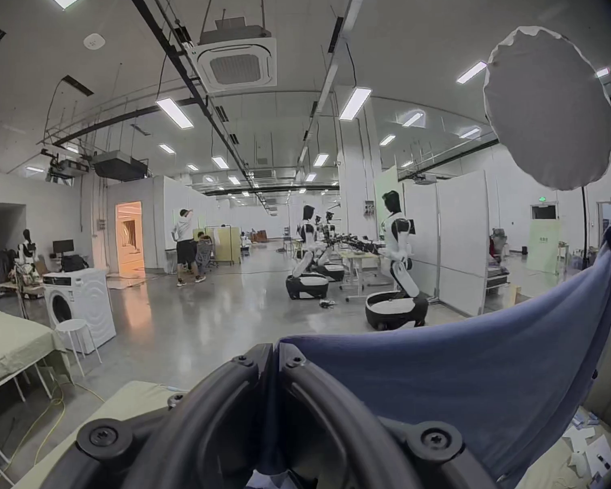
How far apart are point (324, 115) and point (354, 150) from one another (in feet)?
5.204

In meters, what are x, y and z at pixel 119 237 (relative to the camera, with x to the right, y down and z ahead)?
(-6.085, -0.253, 5.903)

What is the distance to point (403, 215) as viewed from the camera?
242.0 cm

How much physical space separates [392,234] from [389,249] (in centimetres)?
23.5

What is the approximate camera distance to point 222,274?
613.7cm

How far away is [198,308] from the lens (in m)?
3.340

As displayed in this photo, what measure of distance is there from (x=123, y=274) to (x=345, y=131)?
806.1cm

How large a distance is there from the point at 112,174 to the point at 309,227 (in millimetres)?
6004

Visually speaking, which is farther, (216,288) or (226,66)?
(216,288)

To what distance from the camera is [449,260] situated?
9.580 ft

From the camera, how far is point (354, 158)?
5.960 metres

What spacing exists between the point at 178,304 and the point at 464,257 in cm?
445.9

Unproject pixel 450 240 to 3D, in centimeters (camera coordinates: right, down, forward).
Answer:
(206.0, -6.2, 286.8)

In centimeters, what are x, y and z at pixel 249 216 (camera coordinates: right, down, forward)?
(-194.2, -99.5, 778.7)

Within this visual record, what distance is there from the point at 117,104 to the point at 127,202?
3.168 meters

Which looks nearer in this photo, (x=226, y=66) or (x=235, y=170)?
(x=226, y=66)

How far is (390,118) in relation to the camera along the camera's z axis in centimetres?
687.8

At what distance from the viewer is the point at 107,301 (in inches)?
74.31

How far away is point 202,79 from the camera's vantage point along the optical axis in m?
2.338

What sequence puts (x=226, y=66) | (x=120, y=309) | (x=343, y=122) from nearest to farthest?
(x=226, y=66)
(x=120, y=309)
(x=343, y=122)

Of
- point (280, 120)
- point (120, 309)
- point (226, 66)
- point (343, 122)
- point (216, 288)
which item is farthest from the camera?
point (280, 120)

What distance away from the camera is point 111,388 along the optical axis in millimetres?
1108

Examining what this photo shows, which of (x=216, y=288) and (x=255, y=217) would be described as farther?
(x=255, y=217)
